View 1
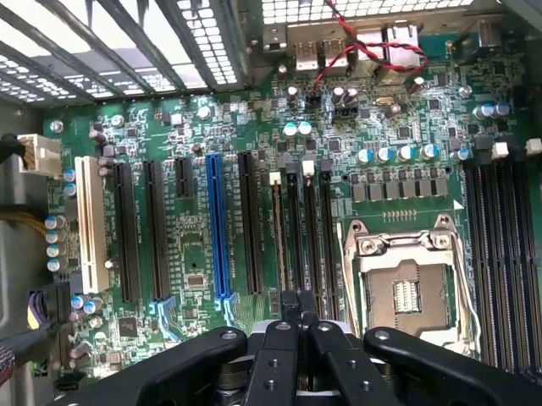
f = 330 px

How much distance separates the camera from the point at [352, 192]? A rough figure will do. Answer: About 21 centimeters.
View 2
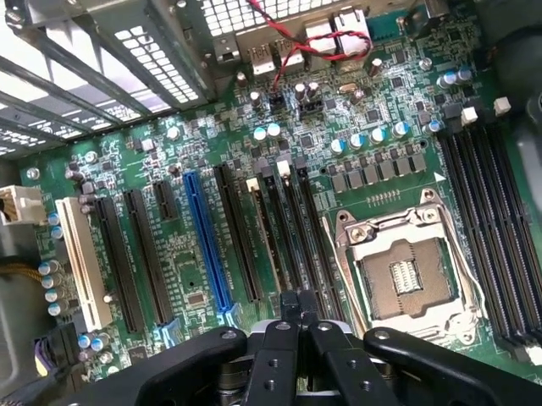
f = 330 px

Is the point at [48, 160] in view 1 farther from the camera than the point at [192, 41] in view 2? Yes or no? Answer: Yes.
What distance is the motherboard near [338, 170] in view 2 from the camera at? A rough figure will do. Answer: About 21 centimeters.
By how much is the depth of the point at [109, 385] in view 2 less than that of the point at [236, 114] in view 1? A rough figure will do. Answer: 14 centimeters.
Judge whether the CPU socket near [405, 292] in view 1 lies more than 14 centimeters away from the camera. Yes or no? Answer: Yes.
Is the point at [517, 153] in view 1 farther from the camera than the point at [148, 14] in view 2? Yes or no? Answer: Yes.
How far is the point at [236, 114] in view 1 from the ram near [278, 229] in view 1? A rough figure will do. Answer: About 8 centimeters.
